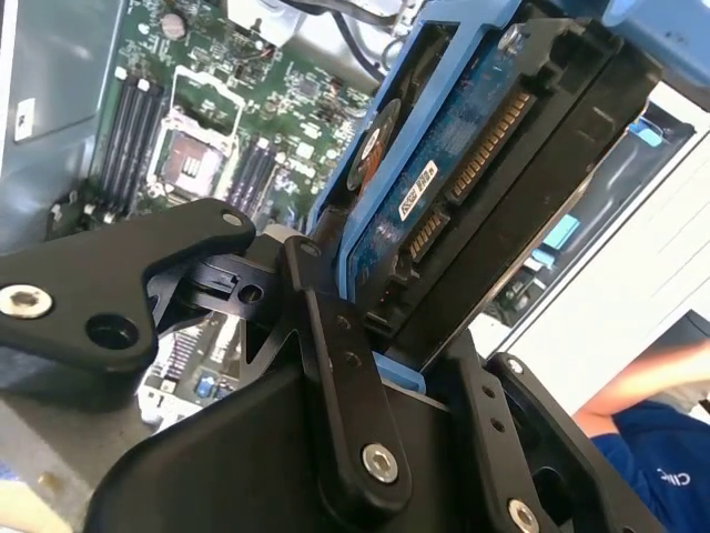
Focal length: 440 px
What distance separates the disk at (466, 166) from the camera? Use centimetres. 9.5 centimeters
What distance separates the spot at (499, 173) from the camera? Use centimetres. 9.0 centimeters
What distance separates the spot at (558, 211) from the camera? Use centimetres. 8.9 centimeters
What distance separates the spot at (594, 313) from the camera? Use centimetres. 56.2 centimeters
